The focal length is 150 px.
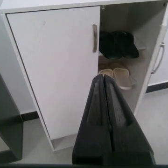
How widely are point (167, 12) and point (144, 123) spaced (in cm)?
71.6

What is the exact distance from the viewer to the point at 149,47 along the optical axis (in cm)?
59.8

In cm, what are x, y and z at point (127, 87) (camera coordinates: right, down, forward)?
(21.1, 1.7, 72.9)

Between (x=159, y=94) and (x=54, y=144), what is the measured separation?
87.5cm

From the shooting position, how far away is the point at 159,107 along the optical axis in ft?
3.598

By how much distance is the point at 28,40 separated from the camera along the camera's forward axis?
1.488 feet

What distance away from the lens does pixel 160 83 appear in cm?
123.1

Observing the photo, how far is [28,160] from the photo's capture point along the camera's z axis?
0.874 meters

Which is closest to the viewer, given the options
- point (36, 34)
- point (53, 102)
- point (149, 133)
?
point (36, 34)

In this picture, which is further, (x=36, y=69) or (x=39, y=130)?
(x=39, y=130)

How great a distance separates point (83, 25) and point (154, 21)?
0.296 m

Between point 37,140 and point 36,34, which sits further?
point 37,140

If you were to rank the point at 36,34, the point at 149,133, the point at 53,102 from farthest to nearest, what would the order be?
the point at 149,133
the point at 53,102
the point at 36,34

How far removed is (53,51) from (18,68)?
1.346 ft

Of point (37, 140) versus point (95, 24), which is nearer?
point (95, 24)

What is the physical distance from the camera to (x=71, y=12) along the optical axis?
443 mm

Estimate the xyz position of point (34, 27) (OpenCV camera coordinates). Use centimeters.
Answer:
(-14.1, -16.0, 43.9)

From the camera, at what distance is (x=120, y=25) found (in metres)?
0.785

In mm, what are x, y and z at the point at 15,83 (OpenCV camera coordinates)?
(-381, -1, 865)

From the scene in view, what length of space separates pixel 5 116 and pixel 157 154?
87.7 centimetres

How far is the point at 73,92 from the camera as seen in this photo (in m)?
0.592

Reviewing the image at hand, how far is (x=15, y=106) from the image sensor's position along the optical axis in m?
0.968

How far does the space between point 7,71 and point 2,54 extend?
0.098m
